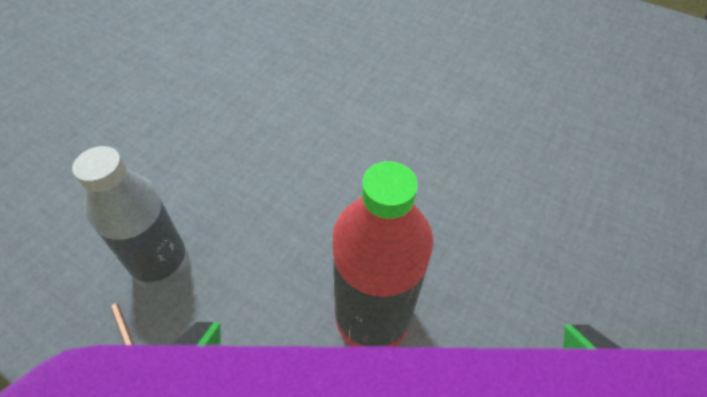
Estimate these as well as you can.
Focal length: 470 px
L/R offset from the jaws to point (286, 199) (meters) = left by 0.083
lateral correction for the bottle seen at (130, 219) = left
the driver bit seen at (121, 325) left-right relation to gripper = left
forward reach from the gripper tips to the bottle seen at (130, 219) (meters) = 0.202
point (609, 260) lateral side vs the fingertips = right
